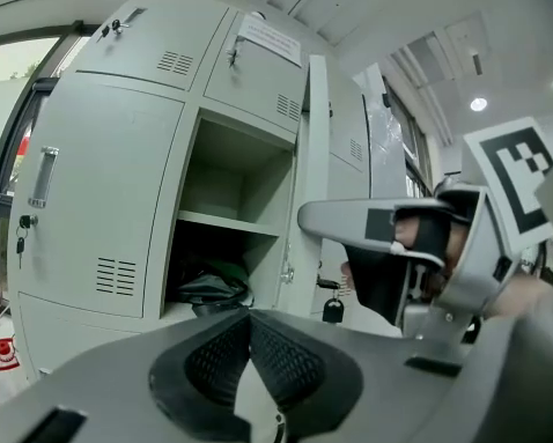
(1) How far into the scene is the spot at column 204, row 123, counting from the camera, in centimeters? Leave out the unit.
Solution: 35
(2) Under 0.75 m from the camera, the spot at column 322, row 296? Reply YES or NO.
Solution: YES
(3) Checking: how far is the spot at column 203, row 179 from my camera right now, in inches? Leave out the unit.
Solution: 27
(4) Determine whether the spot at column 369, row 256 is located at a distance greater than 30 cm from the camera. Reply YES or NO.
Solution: NO
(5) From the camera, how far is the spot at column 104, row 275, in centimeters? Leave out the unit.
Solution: 20
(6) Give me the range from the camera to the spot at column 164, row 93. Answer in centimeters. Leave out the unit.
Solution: 26
